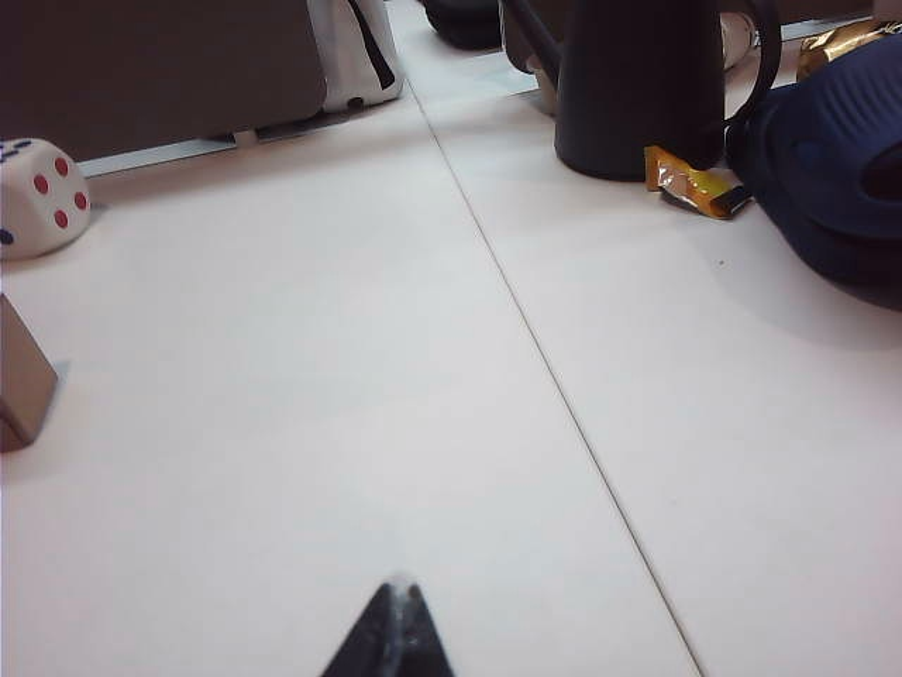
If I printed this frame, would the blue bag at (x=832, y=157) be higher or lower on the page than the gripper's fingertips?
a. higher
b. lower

a.

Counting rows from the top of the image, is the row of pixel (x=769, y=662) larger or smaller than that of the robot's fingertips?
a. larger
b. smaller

a.

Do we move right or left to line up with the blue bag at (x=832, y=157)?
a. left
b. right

b.

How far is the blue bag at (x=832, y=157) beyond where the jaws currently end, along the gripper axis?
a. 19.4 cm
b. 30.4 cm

b.

